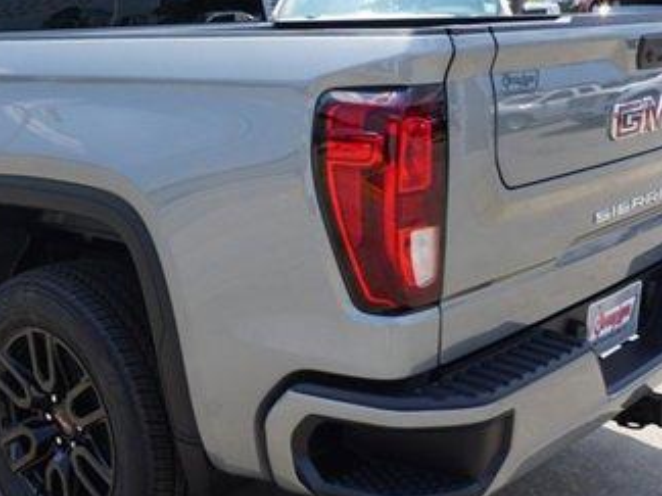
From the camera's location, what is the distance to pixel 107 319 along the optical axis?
245 centimetres

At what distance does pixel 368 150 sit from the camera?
1953 mm

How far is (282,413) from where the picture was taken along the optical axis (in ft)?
6.96

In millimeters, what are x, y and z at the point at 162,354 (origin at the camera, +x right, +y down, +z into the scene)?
(-395, 250, 2322)

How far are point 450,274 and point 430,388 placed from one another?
0.24 meters

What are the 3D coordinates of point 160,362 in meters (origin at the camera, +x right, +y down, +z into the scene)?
(-0.40, 0.27, 2.34)

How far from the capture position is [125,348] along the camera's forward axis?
2423mm

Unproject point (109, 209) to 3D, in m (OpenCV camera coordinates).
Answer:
(-0.53, -0.09, 2.33)

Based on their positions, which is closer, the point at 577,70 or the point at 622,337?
the point at 577,70

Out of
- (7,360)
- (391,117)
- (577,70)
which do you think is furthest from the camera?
(7,360)

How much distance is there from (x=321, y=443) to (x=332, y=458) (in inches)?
1.6

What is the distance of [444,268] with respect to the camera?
2081 mm

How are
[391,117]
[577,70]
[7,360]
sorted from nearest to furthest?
[391,117] → [577,70] → [7,360]

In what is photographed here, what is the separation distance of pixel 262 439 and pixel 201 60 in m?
0.85

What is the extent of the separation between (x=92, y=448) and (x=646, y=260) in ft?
5.20

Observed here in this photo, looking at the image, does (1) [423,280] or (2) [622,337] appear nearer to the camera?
(1) [423,280]

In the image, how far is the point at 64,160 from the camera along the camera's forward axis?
2.42m

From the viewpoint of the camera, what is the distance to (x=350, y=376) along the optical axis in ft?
6.78

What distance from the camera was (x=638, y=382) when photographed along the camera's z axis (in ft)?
8.53

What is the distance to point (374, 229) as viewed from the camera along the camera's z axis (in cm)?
199

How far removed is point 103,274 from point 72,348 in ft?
0.69

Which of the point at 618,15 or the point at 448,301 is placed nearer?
the point at 448,301

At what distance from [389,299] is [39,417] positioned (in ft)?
4.07
